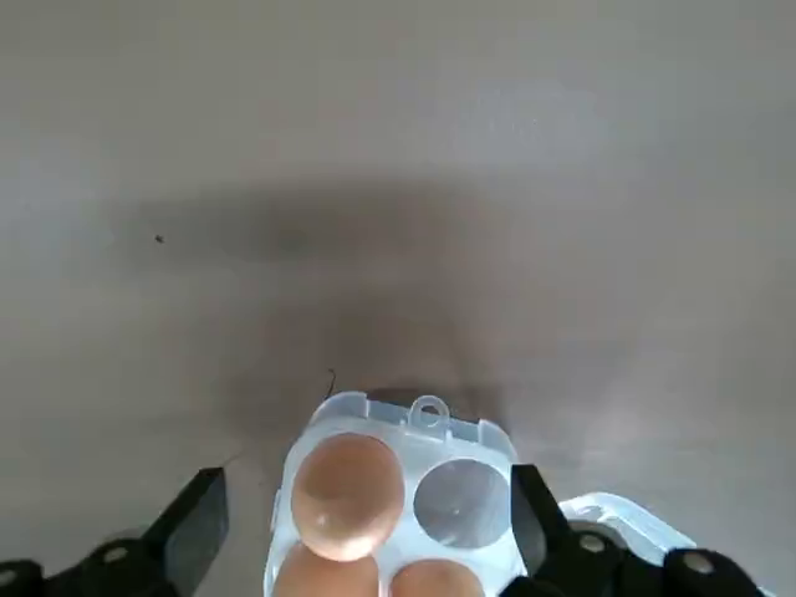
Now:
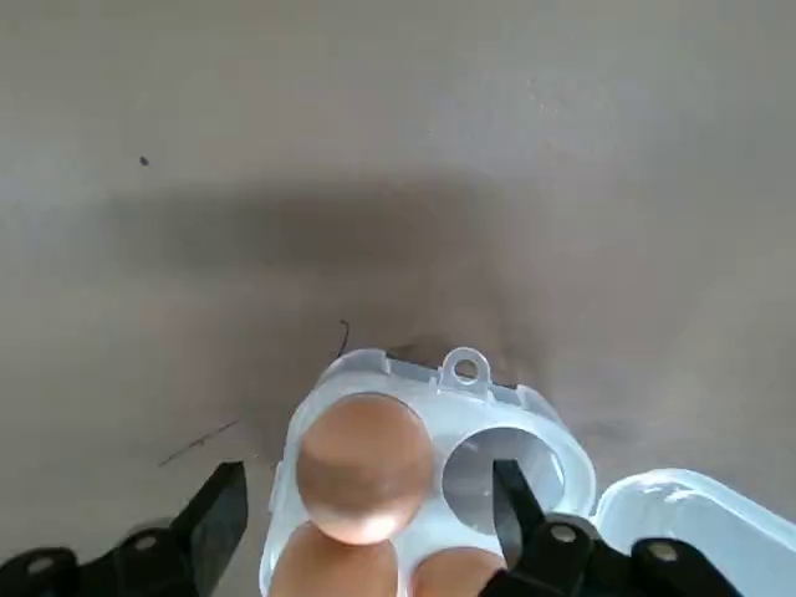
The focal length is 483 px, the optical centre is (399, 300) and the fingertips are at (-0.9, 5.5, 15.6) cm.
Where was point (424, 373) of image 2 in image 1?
[397, 414]
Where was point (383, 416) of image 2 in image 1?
[362, 453]
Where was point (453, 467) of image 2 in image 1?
[422, 493]
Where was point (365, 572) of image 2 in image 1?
[349, 583]
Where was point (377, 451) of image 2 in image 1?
[357, 483]
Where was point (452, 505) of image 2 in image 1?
[423, 525]
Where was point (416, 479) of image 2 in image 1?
[390, 505]
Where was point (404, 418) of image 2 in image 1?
[380, 454]
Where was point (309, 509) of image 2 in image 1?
[300, 533]
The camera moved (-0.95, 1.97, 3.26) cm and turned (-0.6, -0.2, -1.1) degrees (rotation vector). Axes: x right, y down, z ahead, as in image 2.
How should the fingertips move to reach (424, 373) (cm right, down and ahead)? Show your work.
Match in image 1: (397, 414)
Lens distortion: small
Corrected for the turn = (397, 414) rotated by (0.6, 0.2, 1.1) degrees = (397, 409)
Disparity in y = 409 - 373 = 36 px
Pixels from centre = 409 - 300 = 109 px
Depth = (focal length × move down - pixels from centre × move ahead) / disparity = (483 × 1.97 - 109 × 3.26) / 36 = (951.51 - 355.34) / 36 = 596.17 / 36 = 16.6 cm
Right of the camera = (x - centre x) × depth / focal length = (424 - 399) × 16.6 / 483 = 0.9 cm
Down from the camera = (y - centre y) × depth / focal length = (373 - 300) × 16.6 / 483 = 2.5 cm
From the fingertips = (right, down, depth) - fingertips = (0.9, 2.5, 16.6) - (-0.9, 5.5, 15.6) = (1.8, -3.0, 1.0) cm
Is that point where the fingertips would close? no
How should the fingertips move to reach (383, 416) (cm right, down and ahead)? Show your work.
Match in image 1: (362, 453)
Lens distortion: small
Corrected for the turn = (362, 453) rotated by (0.6, 0.2, 1.1) degrees = (361, 447)
Disparity in y = 447 - 416 = 31 px
Pixels from centre = 447 - 300 = 147 px
Depth = (focal length × move down - pixels from centre × move ahead) / disparity = (483 × 1.97 - 147 × 3.26) / 31 = (951.51 - 479.22) / 31 = 472.29 / 31 = 15.2 cm
Right of the camera = (x - centre x) × depth / focal length = (383 - 399) × 15.2 / 483 = -0.5 cm
Down from the camera = (y - centre y) × depth / focal length = (416 - 300) × 15.2 / 483 = 3.7 cm
From the fingertips = (right, down, depth) - fingertips = (-0.5, 3.7, 15.2) - (-0.9, 5.5, 15.6) = (0.4, -1.8, -0.4) cm
Is that point where the fingertips would close? no
